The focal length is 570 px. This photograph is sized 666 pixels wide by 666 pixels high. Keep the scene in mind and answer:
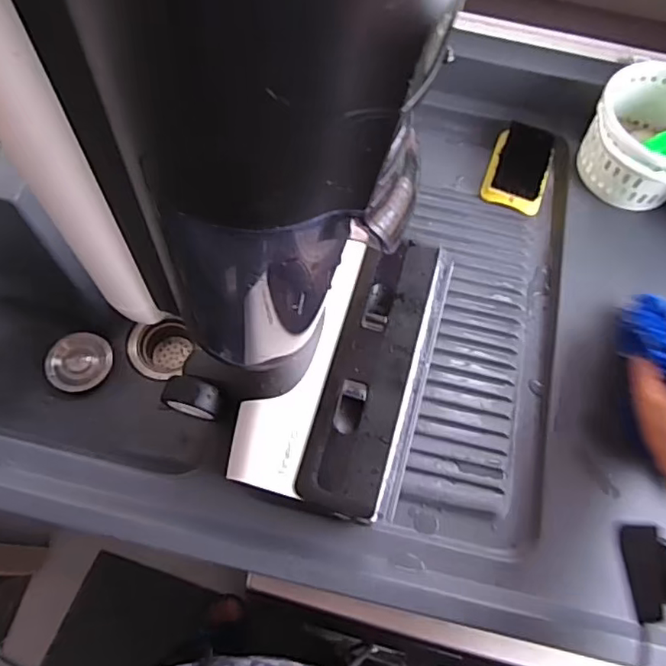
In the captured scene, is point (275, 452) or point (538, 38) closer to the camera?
point (275, 452)

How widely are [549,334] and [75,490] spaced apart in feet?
1.57

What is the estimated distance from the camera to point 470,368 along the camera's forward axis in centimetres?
57.2

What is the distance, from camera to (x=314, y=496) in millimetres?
453

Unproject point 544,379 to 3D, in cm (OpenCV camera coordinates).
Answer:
(21.3, 4.7, 57.2)

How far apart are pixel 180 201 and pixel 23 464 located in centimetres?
38.5

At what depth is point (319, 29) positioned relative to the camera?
0.15 m

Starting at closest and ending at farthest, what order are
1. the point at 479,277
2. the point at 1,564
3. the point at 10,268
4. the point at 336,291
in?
the point at 336,291 < the point at 479,277 < the point at 10,268 < the point at 1,564

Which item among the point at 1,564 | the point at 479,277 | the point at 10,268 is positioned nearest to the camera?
the point at 479,277

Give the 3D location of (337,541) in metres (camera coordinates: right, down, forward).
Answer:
(0.004, 0.179, 0.489)

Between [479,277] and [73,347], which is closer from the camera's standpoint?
[479,277]

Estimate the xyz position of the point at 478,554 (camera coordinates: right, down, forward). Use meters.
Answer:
(0.128, 0.194, 0.497)

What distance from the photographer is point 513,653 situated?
0.53 metres

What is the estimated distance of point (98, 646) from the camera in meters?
1.21

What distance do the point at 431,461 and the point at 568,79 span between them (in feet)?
1.51

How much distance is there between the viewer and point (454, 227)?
645 millimetres

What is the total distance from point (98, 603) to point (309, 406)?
1056 millimetres

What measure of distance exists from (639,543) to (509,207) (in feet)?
1.23

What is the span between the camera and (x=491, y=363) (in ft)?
1.90

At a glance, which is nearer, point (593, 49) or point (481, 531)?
point (481, 531)

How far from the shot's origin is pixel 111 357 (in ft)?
2.52

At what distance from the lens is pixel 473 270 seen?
0.63 meters

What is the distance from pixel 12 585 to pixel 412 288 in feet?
3.99
